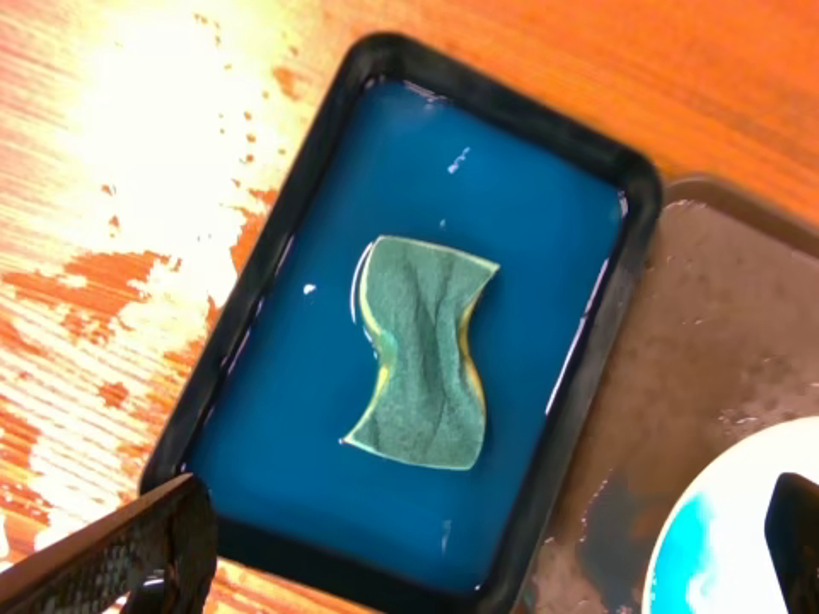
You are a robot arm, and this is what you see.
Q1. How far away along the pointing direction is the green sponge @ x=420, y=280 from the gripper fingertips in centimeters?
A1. 19.1

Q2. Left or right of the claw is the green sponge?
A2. left

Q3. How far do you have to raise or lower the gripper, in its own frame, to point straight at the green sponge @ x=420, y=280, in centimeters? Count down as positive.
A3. 4.0

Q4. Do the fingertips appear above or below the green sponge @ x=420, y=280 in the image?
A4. below

